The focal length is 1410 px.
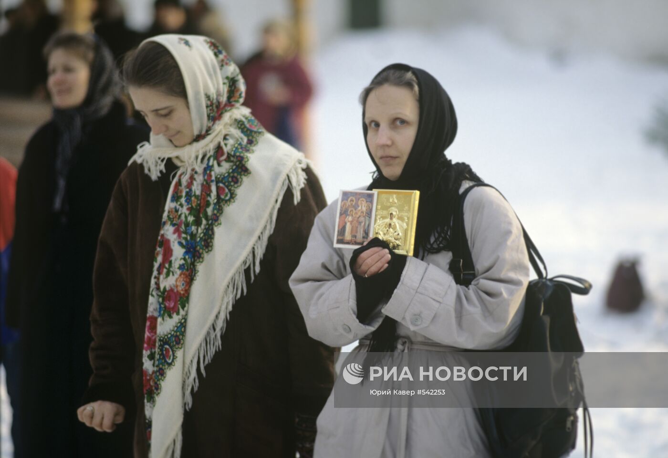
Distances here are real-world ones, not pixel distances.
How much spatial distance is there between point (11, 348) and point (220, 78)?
2.80 metres

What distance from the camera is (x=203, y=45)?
4422 millimetres

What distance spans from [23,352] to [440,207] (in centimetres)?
292

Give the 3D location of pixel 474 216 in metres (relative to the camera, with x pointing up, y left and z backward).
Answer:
(0.03, -0.34, -3.39)

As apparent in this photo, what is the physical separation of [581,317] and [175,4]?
494 cm

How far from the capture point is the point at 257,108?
14305 mm

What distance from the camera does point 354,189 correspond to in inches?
142

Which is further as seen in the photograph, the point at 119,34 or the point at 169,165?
the point at 119,34

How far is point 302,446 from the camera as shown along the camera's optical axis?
438cm

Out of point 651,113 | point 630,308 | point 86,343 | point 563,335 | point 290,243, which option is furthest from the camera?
point 651,113

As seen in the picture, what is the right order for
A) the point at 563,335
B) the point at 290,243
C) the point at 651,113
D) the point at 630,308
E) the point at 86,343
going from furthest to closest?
the point at 651,113 → the point at 630,308 → the point at 86,343 → the point at 290,243 → the point at 563,335

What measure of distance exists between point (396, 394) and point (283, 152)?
3.87 feet

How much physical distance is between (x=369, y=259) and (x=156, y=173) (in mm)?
1394

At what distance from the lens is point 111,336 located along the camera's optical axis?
467 centimetres

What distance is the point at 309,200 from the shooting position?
437cm

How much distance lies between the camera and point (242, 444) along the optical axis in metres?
4.32

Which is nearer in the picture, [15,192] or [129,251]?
[129,251]

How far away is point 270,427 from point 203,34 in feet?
32.1

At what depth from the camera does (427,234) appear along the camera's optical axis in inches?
137

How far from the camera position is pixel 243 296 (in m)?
4.30

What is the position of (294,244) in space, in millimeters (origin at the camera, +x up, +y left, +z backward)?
(-48, 120, -4238)

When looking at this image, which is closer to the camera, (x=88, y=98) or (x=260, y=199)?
(x=260, y=199)

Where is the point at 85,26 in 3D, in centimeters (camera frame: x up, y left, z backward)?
(237, 292, -1648)
